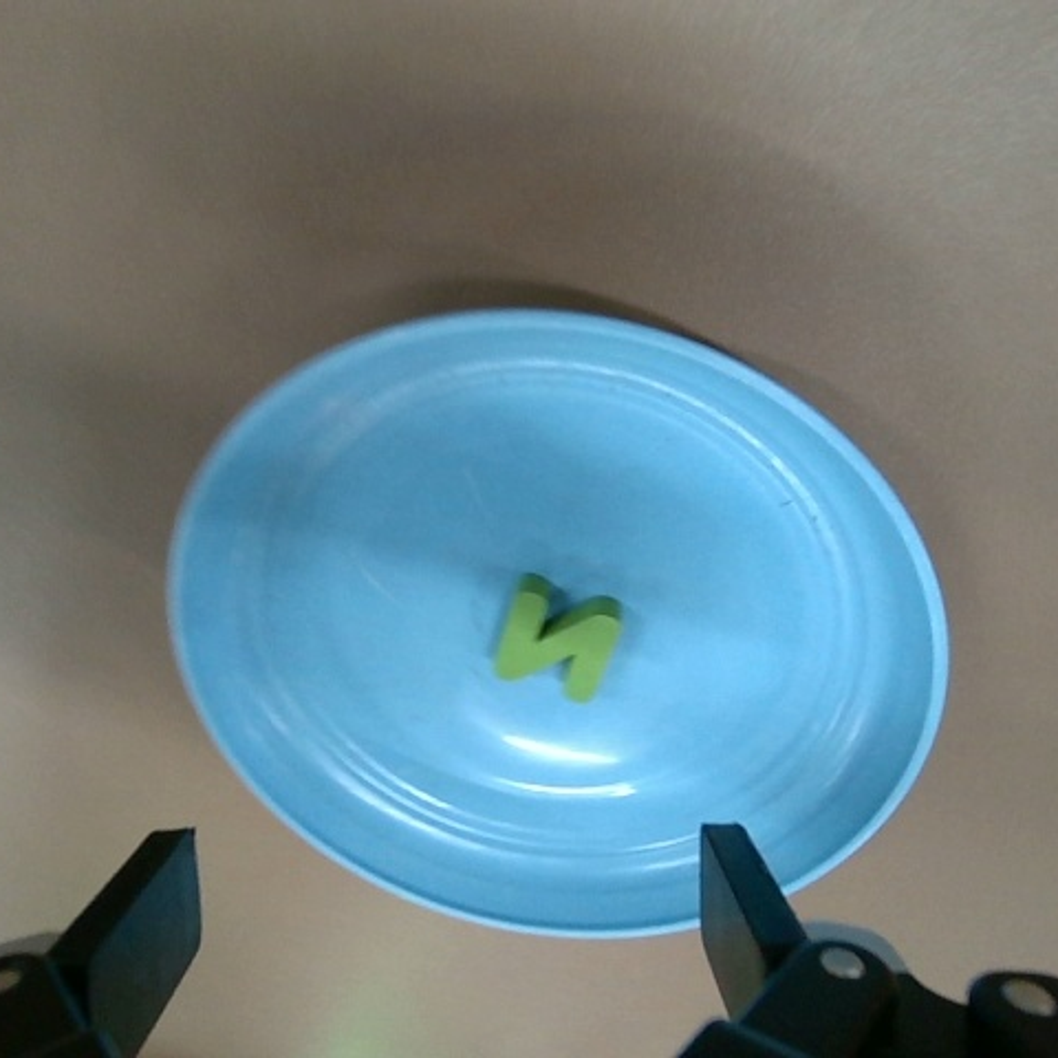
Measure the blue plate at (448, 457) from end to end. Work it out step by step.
Actual size ≈ 19.1 cm
Endpoints: (173, 564), (947, 683)
Apparent size = √((947 - 173)² + (683 - 564)²) = 783 px
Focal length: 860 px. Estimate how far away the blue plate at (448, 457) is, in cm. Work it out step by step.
Depth = focal length × actual size / apparent size = 860 × 19.1 / 783 = 21.0 cm
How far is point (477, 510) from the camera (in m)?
0.221
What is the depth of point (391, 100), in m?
0.180
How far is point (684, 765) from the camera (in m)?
0.251
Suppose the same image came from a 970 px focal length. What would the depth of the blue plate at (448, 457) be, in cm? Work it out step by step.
Depth = focal length × actual size / apparent size = 970 × 19.1 / 783 = 23.7 cm
